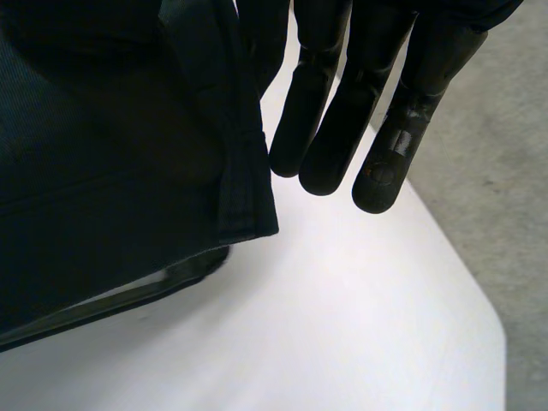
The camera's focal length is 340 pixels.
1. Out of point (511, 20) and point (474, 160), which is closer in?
point (511, 20)
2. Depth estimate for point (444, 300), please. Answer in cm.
50.7
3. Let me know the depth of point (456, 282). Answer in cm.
55.6
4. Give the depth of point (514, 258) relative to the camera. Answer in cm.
56.7
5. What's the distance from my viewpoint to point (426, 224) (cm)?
58.1
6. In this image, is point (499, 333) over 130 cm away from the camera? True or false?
False.
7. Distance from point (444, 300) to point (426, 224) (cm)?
13.2
